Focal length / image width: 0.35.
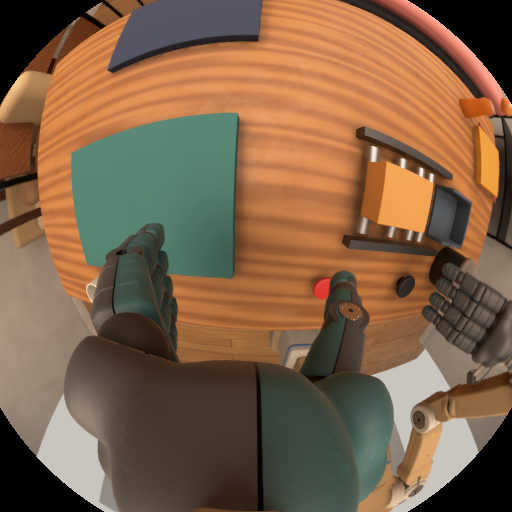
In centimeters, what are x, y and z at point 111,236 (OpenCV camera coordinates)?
(-27.5, -3.7, 26.2)

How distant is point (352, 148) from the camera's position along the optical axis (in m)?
0.229

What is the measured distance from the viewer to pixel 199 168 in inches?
8.78

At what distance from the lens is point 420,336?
1.766m

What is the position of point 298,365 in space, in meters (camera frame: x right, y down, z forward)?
(0.165, 0.425, 0.594)

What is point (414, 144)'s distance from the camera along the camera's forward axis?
20.8 centimetres

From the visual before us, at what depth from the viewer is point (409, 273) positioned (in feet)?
1.091

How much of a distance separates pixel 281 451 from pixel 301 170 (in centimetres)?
29.3

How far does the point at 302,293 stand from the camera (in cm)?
34.6

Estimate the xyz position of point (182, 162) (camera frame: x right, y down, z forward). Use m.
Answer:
(-0.105, -0.134, 0.218)

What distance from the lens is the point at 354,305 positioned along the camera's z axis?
11.2 centimetres

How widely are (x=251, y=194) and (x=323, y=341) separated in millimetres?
233

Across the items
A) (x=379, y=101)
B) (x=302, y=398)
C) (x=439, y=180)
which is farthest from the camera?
(x=439, y=180)

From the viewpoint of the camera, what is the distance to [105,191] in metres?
0.226

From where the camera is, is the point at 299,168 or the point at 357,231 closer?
the point at 299,168

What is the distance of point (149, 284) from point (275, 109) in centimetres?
28.5

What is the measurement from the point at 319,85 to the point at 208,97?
0.591 ft

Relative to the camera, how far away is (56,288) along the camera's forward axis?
1047 millimetres

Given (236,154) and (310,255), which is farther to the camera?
(310,255)

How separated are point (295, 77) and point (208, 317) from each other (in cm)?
49.5

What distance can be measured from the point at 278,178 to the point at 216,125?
0.123 m

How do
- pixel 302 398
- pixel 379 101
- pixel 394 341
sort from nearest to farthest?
pixel 302 398
pixel 379 101
pixel 394 341

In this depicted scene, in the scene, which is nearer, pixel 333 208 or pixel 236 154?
pixel 236 154
